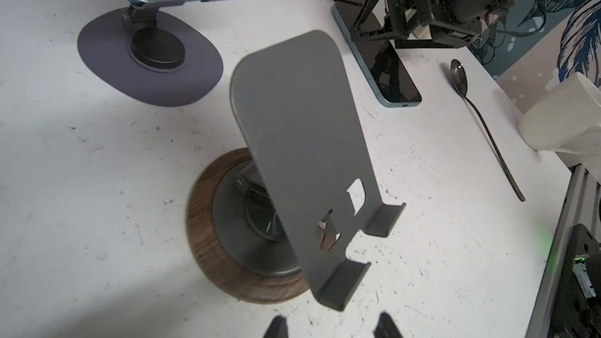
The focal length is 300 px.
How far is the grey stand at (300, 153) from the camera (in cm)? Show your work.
True size ≈ 9.8 cm
Edges: (257, 51), (356, 285)
Size in pixels = √((356 − 257)² + (285 − 51)²) = 254 px
Depth = focal length × true size ÷ size in pixels = 300 × 9.8 ÷ 254 = 11.6 cm
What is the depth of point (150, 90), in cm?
19.2
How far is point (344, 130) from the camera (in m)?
0.144
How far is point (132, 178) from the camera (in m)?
0.161
